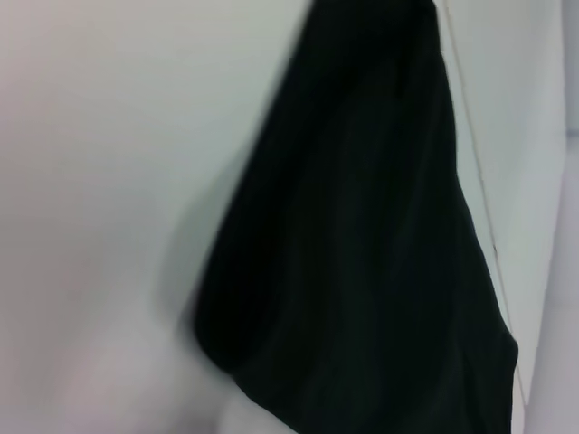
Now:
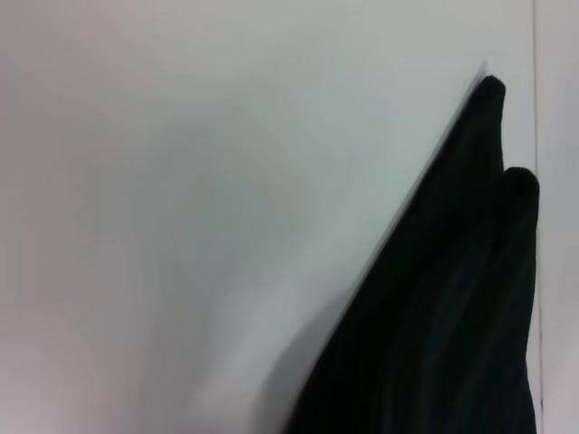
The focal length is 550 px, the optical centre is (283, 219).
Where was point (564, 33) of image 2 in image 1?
out of view
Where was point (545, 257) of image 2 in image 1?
[475, 104]
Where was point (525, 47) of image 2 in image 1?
out of view
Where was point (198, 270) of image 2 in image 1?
[34, 143]
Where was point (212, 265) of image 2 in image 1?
[52, 136]
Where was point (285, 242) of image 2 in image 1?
[149, 104]
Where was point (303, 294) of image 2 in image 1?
[190, 162]
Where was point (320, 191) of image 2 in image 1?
[182, 41]
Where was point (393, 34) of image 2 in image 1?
out of view
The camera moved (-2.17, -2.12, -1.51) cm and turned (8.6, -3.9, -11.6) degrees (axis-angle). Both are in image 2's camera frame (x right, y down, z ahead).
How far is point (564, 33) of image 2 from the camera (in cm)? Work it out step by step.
Match in image 1: out of view, so can't triangulate
Depth ≈ 40.6 cm
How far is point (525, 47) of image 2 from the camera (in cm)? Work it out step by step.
Match in image 1: out of view, so can't triangulate
Depth ≈ 33.4 cm
